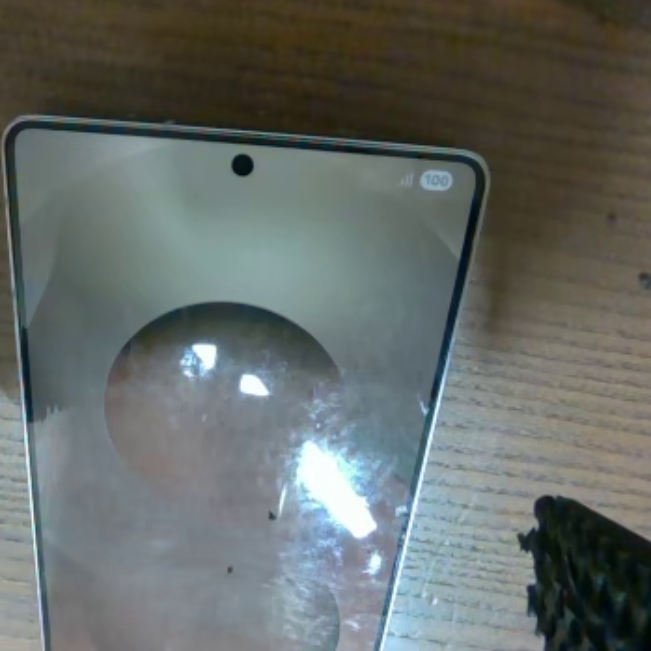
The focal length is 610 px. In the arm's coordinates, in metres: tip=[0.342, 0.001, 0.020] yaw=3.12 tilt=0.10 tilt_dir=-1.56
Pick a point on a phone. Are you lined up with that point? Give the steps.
Phone: at (241, 260)
Spot straight below the gripper: (239, 447)
Error right in the image ≈ 0.000 m
Error up in the image ≈ 0.038 m
Image right, in the arm's axes = (cos(yaw), sin(yaw)) = (cos(3.12), sin(3.12)) = (-1.000, 0.022)
Image up, in the arm's axes = (-sin(yaw), cos(yaw)) = (-0.022, -1.000)
Move = error right · image right + error up · image up = 0.000 · (-1.000, 0.022) + 0.038 · (-0.022, -1.000) = (-0.001, -0.038) m
New position = tip + move = (0.342, 0.001) + (-0.001, -0.038) = (0.341, -0.037) m
Distance to move = √((-0.001)² + (-0.038)²) = 0.038 m
Lined up (within 0.02 m)? 0.038 ≥ 0.02, so no
